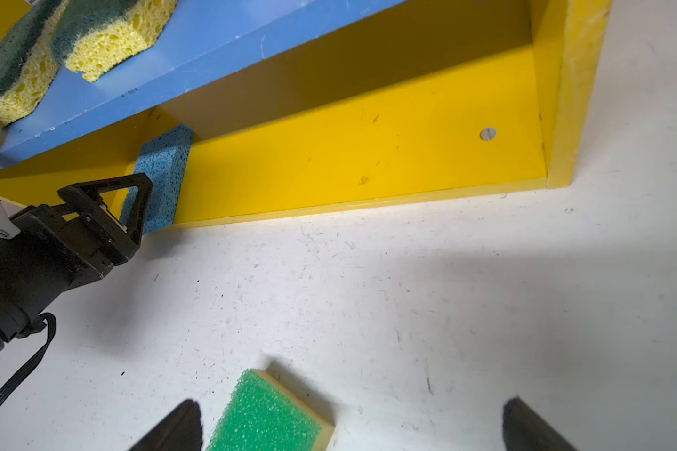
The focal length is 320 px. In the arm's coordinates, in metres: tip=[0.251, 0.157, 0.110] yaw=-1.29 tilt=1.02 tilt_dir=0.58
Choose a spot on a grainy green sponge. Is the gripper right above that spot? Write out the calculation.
Grainy green sponge: pixel (19, 68)
Going straight down, the gripper lands at: (429, 408)
Error right in the picture ~ -0.229 m
Error up in the picture ~ 0.205 m
Picture right, in the arm's axes = (cos(yaw), sin(yaw)) = (cos(-1.29), sin(-1.29)) = (0.277, -0.961)
Picture up, in the arm's axes = (-sin(yaw), cos(yaw)) = (0.961, 0.277)
Move = error right * picture right + error up * picture up = -0.229 * (0.277, -0.961) + 0.205 * (0.961, 0.277) = (0.134, 0.277) m
New position = tip + move = (0.251, 0.157) + (0.134, 0.277) = (0.385, 0.434) m
Length of the move = sqrt(0.134**2 + 0.277**2) = 0.308 m
Lined up (within 0.02 m)? 0.308 >= 0.02, so no
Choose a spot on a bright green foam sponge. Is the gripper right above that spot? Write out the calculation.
Bright green foam sponge: pixel (270, 437)
Going straight down, the gripper lands at: (429, 408)
Error right in the picture ~ -0.093 m
Error up in the picture ~ -0.014 m
Picture right, in the arm's axes = (cos(yaw), sin(yaw)) = (cos(-1.29), sin(-1.29)) = (0.277, -0.961)
Picture up, in the arm's axes = (-sin(yaw), cos(yaw)) = (0.961, 0.277)
Move = error right * picture right + error up * picture up = -0.093 * (0.277, -0.961) + (-0.014) * (0.961, 0.277) = (-0.039, 0.085) m
New position = tip + move = (0.251, 0.157) + (-0.039, 0.085) = (0.212, 0.242) m
Length of the move = sqrt((-0.039)**2 + 0.085**2) = 0.094 m
Lined up (within 0.02 m)? 0.094 >= 0.02, so no
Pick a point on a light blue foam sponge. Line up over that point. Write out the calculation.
Light blue foam sponge: pixel (166, 150)
Going straight down, the gripper lands at: (429, 408)
Error right in the picture ~ -0.267 m
Error up in the picture ~ 0.250 m
Picture right, in the arm's axes = (cos(yaw), sin(yaw)) = (cos(-1.29), sin(-1.29)) = (0.277, -0.961)
Picture up, in the arm's axes = (-sin(yaw), cos(yaw)) = (0.961, 0.277)
Move = error right * picture right + error up * picture up = -0.267 * (0.277, -0.961) + 0.250 * (0.961, 0.277) = (0.166, 0.326) m
New position = tip + move = (0.251, 0.157) + (0.166, 0.326) = (0.417, 0.483) m
Length of the move = sqrt(0.166**2 + 0.326**2) = 0.366 m
Lined up before the move (within 0.02 m)? 0.366 >= 0.02, so no
